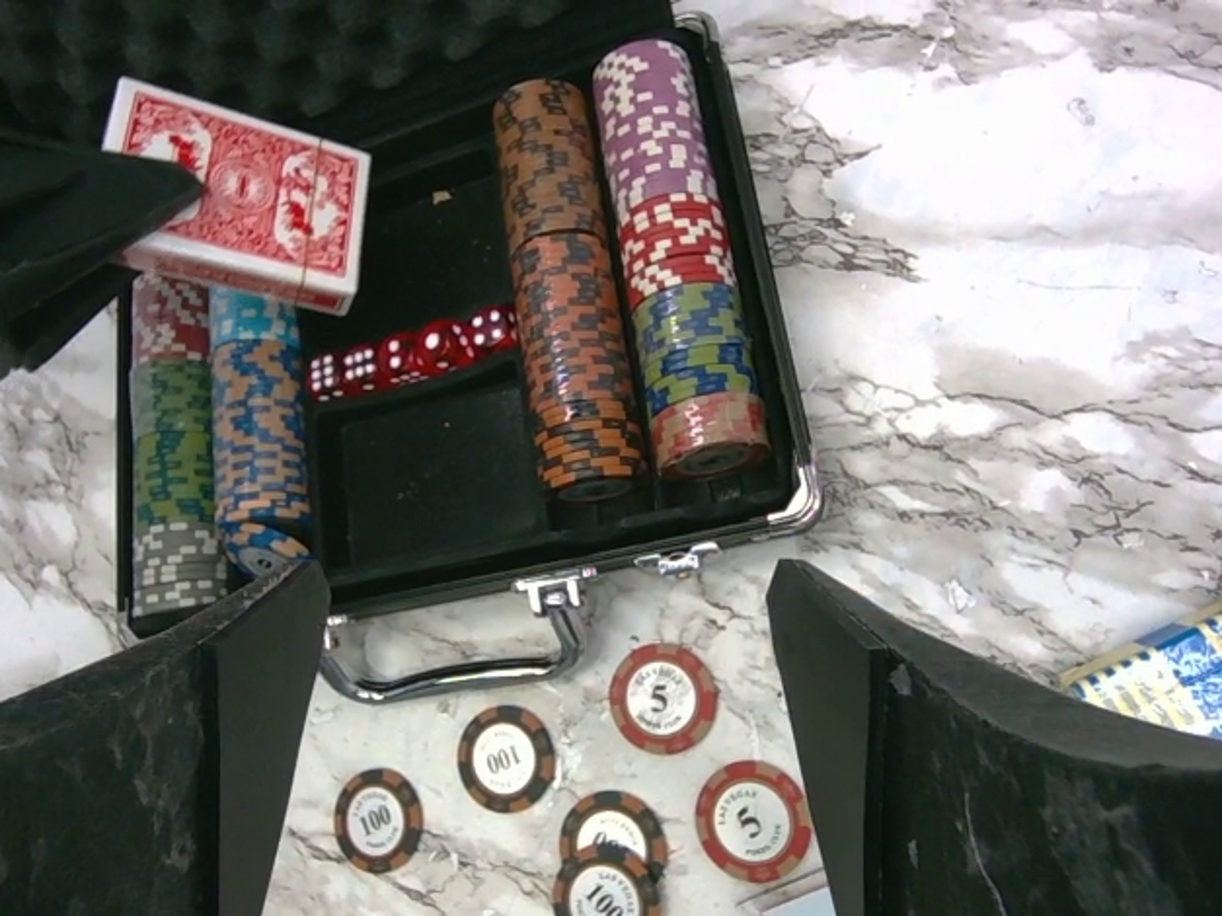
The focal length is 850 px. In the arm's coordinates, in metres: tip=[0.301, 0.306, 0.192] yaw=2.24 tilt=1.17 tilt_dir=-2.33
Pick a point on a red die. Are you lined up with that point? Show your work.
Red die: at (492, 330)
Where the gripper would land if it went straight down: (726, 646)
Offset right in the picture ≈ -0.080 m
Offset up in the picture ≈ 0.124 m
Picture right, in the arm's axes = (cos(yaw), sin(yaw)) = (cos(2.24), sin(2.24)) = (-0.620, 0.784)
Picture up, in the arm's axes = (-sin(yaw), cos(yaw)) = (-0.784, -0.620)
Move = offset right * picture right + offset up * picture up = -0.080 * (-0.620, 0.784) + 0.124 * (-0.784, -0.620) = (-0.048, -0.140) m
Goal = tip + move = (0.301, 0.306) + (-0.048, -0.140) = (0.253, 0.166) m
Distance to move = sqrt((-0.048)^2 + (-0.140)^2) = 0.148 m
Lined up (within 0.02 m)? 0.148 >= 0.02, so no
